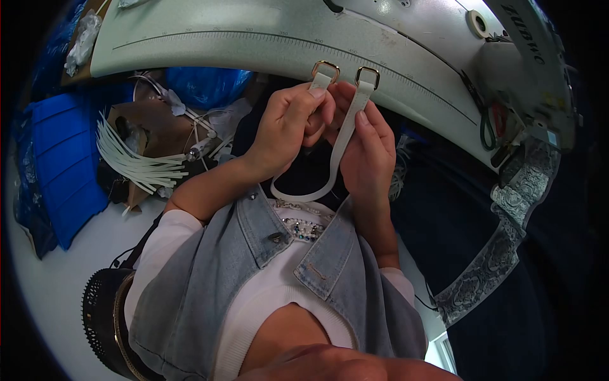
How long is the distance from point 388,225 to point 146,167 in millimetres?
878

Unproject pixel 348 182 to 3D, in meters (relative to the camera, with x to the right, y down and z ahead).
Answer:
(0.056, -0.011, 0.241)

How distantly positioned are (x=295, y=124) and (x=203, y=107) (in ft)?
3.02

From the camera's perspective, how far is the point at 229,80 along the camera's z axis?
2.351 ft

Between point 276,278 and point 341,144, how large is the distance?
173mm

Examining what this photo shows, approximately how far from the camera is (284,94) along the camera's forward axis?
169mm

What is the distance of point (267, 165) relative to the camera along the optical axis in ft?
0.62

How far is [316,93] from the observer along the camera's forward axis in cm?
16.4

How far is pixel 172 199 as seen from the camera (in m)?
0.27

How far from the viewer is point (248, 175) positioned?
0.21m

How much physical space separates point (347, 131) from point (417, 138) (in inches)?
29.57

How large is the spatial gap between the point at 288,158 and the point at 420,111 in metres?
0.24

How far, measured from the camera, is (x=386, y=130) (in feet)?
0.64

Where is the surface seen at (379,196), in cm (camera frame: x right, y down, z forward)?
(9.1, 0.6, 22.4)

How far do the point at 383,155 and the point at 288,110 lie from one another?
0.11m

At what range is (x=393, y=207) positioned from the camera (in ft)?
3.52

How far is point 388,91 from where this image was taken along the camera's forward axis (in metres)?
0.24

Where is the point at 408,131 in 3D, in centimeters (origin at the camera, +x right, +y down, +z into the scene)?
(46.0, -26.1, 73.9)
